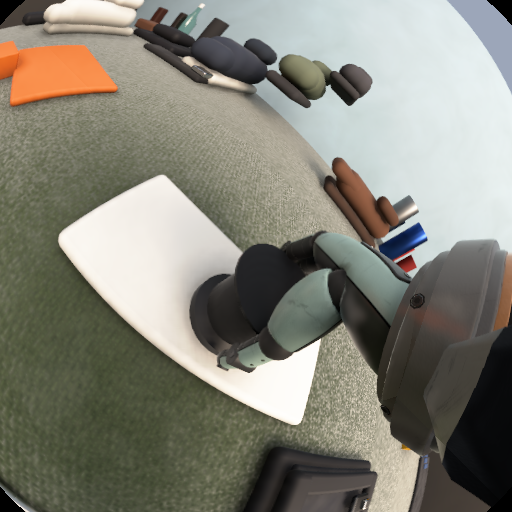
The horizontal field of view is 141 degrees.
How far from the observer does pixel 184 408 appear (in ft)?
0.387

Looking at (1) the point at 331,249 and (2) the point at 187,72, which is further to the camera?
(2) the point at 187,72

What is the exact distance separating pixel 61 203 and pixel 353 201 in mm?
695

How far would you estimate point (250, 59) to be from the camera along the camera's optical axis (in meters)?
0.457

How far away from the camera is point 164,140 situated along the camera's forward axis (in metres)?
0.236

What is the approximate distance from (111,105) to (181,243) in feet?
0.836

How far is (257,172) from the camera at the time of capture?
0.363m

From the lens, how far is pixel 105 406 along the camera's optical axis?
84mm

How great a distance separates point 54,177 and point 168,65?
55.8cm

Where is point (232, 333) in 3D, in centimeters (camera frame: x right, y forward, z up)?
(-1.5, 12.7, -5.0)

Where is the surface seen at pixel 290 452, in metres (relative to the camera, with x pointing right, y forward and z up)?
(0.031, 0.126, -0.177)

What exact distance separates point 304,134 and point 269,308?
147.7cm

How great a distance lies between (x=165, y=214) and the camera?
17.0cm

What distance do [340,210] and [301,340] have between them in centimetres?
64.2

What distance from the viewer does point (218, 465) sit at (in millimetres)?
103

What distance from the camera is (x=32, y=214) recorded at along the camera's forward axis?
9.3 cm

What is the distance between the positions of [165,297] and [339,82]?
76.4 cm

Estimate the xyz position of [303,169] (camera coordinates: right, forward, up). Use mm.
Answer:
(145, 586, 264)

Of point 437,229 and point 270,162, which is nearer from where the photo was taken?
point 270,162

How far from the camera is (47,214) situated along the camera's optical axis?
104mm

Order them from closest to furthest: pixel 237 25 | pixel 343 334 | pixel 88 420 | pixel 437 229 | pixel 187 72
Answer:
1. pixel 88 420
2. pixel 343 334
3. pixel 187 72
4. pixel 237 25
5. pixel 437 229

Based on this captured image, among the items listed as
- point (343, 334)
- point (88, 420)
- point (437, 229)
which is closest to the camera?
point (88, 420)

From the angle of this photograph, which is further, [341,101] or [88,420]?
[341,101]
